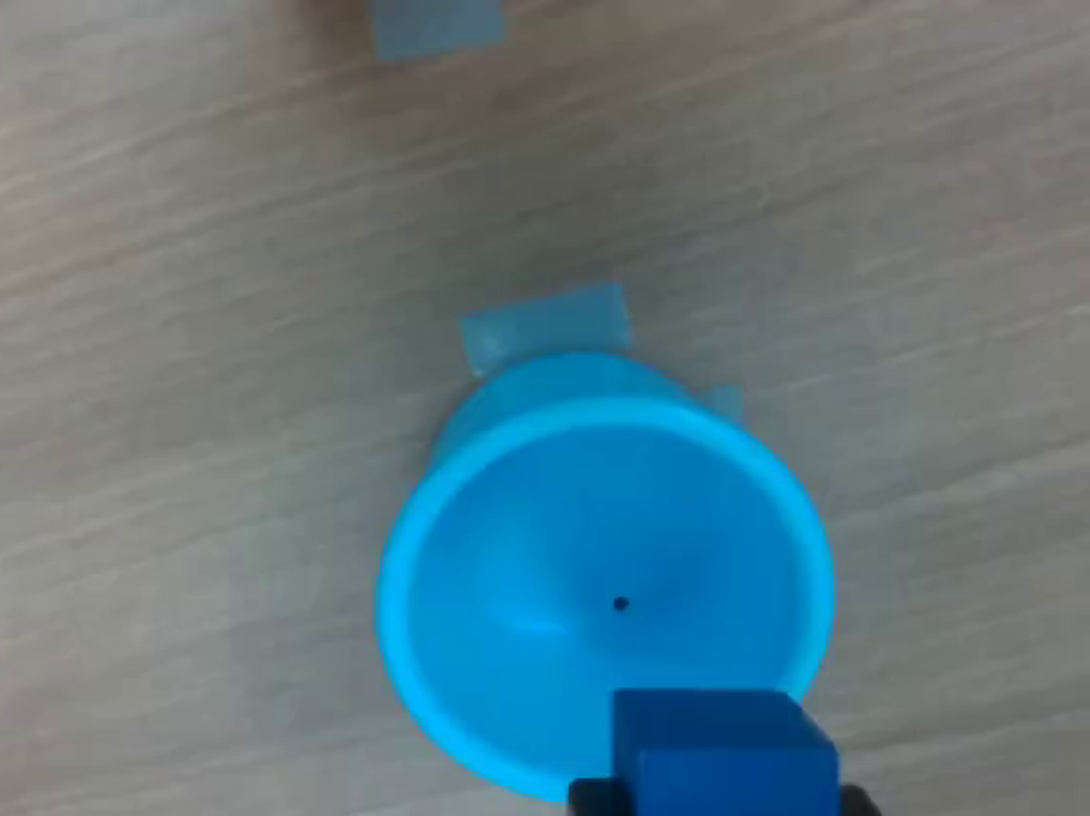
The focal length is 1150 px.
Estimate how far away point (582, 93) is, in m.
0.286
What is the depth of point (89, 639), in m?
0.336
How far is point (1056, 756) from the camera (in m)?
0.353
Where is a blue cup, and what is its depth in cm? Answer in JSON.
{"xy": [601, 539], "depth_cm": 32.2}
